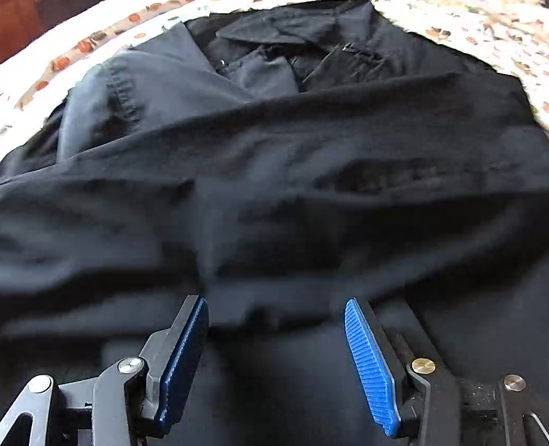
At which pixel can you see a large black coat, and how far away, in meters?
(279, 178), 0.151 meters

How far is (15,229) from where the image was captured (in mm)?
129

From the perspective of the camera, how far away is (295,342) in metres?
0.118

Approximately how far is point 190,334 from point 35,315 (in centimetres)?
8.6

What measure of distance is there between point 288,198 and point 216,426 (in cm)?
9.6

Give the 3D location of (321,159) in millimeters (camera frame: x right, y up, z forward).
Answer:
(23, 31, 156)

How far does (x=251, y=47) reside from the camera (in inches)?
10.53

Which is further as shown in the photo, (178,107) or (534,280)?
(178,107)

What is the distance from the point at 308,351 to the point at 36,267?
131mm

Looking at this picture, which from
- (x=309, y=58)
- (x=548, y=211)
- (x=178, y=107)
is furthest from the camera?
(x=309, y=58)

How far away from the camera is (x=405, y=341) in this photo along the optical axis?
85 millimetres

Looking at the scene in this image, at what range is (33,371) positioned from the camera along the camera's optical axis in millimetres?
105

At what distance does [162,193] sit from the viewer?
0.485 feet

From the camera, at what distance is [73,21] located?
19.09 inches

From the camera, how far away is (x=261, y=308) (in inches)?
4.85

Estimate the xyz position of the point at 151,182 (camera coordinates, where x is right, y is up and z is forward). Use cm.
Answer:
(-6.1, 2.0, 15.0)

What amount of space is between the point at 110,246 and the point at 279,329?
0.083 m

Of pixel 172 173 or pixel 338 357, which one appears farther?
pixel 172 173
